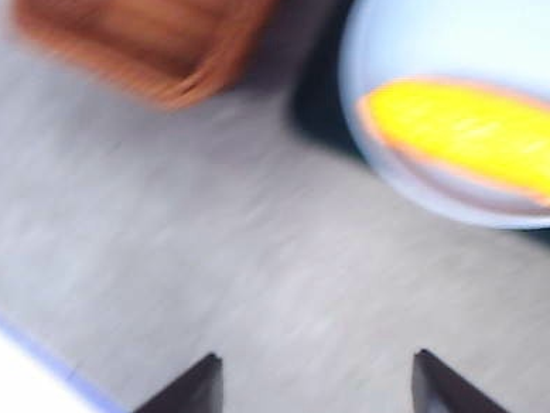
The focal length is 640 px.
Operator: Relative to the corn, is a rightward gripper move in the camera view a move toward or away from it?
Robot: toward
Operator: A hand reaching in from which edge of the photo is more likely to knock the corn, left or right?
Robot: right
